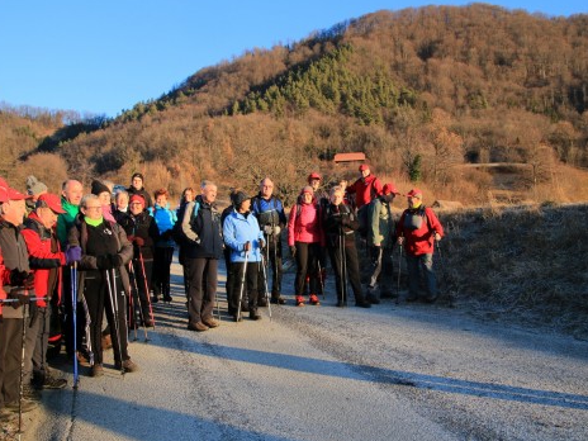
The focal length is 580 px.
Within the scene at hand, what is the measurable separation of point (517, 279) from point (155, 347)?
631 cm

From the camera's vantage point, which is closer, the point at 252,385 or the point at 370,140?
the point at 252,385

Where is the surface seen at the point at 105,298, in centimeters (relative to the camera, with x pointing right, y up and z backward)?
(-212, -88, -648)

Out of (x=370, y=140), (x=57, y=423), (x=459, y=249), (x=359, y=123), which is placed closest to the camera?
(x=57, y=423)

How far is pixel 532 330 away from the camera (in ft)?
26.9

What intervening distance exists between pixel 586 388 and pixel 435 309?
435 centimetres

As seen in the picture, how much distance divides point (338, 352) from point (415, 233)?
4214 millimetres

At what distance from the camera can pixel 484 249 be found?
11.7m

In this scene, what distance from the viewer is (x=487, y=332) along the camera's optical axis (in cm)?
809

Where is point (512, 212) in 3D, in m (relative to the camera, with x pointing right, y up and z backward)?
(4.71, 0.17, -12.54)

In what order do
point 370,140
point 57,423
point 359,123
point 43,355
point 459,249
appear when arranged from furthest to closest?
point 359,123
point 370,140
point 459,249
point 43,355
point 57,423

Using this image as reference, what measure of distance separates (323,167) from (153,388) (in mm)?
49966

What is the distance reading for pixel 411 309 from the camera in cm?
994

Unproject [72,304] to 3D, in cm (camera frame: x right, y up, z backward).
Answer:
(-244, -93, -634)

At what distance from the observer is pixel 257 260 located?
9357 millimetres

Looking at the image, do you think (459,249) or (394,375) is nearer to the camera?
(394,375)

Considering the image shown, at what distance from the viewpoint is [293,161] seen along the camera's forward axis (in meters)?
37.8

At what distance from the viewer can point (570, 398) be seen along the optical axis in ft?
17.4

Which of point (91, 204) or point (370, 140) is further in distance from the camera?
point (370, 140)

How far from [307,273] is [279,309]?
1159 mm

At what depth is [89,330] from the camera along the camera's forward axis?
20.8ft

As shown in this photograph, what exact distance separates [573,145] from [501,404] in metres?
48.4

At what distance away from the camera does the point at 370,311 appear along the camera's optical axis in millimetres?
9851
